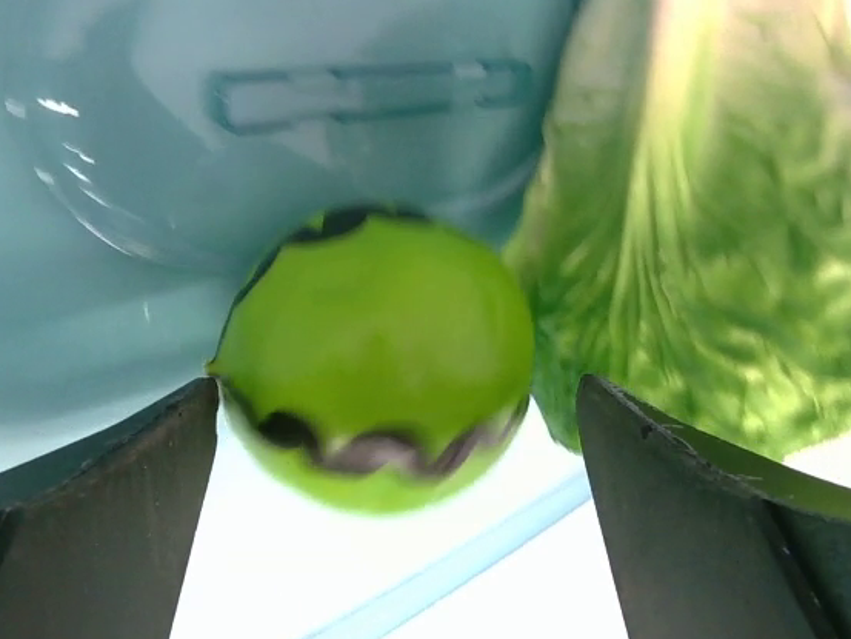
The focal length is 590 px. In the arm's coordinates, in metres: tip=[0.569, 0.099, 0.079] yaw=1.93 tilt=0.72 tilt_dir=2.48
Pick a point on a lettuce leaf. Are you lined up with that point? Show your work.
Lettuce leaf: pixel (708, 207)
Spot straight below the gripper: (397, 379)
Gap right in the image ~ 0.081 m
Gap up in the image ~ 0.035 m
Image right, in the arm's axes = (cos(yaw), sin(yaw)) = (cos(1.93), sin(1.93)) = (-0.352, 0.936)
Image up, in the arm's axes = (-sin(yaw), cos(yaw)) = (-0.936, -0.352)
Move = gap right * image right + gap up * image up = 0.081 * (-0.352, 0.936) + 0.035 * (-0.936, -0.352) = (-0.061, 0.063) m
Goal = tip + move = (0.569, 0.099) + (-0.061, 0.063) = (0.508, 0.162) m
Length of the move = sqrt((-0.061)**2 + 0.063**2) = 0.088 m
Lined up (within 0.02 m)? 0.088 >= 0.02, so no
